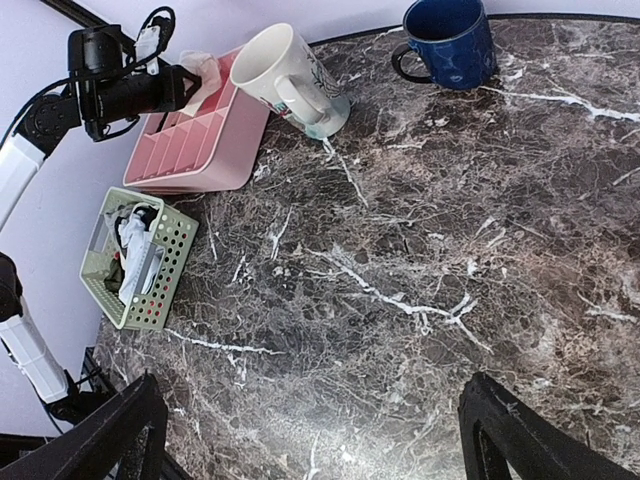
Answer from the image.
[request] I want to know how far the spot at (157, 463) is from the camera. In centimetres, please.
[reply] ~8.2 centimetres
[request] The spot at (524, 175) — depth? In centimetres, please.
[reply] ~27.6 centimetres
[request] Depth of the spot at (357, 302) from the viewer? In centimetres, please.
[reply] ~34.0 centimetres
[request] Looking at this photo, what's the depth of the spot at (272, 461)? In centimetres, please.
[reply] ~33.3 centimetres
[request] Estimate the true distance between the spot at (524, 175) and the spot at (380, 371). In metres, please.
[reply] ~0.231 metres
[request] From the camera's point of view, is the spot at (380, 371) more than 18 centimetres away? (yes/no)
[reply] yes
